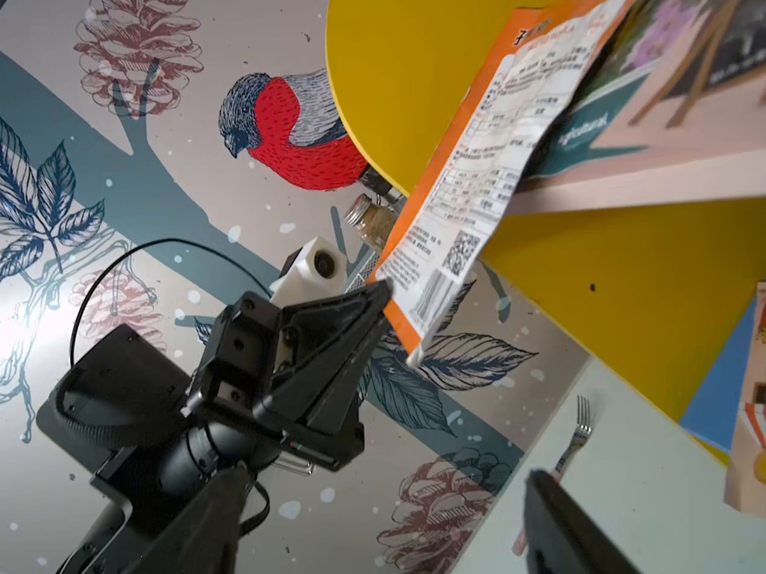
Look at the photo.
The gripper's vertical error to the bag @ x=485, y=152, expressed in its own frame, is 46 millimetres up.
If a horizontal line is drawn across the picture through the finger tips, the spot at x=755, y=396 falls above it.
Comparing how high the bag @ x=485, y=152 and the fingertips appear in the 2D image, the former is higher.
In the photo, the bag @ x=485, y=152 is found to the right of the gripper.
